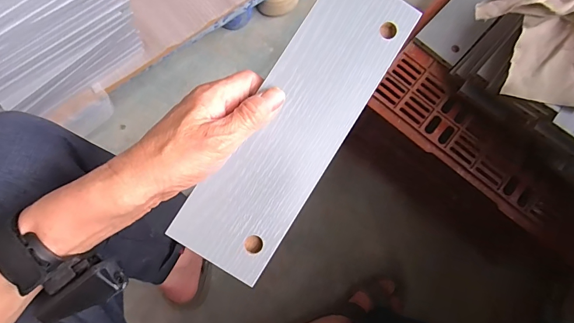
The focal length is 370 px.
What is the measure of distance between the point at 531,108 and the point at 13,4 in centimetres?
73.0

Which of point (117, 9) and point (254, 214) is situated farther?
point (117, 9)

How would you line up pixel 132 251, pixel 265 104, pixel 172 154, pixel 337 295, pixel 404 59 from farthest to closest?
pixel 337 295, pixel 404 59, pixel 132 251, pixel 265 104, pixel 172 154

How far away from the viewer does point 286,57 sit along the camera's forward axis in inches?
11.98

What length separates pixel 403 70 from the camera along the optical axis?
0.641m

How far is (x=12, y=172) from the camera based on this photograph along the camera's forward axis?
0.299 metres

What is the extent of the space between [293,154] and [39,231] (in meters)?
0.194

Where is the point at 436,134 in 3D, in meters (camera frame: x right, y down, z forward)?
(0.245, -0.045, 0.619)

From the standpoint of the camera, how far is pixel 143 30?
0.730 meters

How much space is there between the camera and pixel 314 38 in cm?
30.7

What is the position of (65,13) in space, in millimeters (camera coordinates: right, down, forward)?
(-333, -222, 543)

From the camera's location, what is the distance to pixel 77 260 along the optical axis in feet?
0.931

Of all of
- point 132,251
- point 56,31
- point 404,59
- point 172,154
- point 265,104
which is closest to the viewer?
point 172,154

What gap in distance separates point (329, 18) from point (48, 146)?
10.59 inches

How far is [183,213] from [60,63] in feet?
1.545

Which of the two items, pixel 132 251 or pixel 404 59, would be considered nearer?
pixel 132 251

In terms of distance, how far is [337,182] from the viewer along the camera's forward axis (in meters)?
0.817

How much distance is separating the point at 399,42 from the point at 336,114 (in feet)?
0.269

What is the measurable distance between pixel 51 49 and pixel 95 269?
452 mm

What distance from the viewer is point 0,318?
27.3 centimetres

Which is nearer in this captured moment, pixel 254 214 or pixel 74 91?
pixel 254 214

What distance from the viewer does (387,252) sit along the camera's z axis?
2.531 feet

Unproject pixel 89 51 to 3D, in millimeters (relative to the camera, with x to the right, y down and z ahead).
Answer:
(-341, -189, 624)
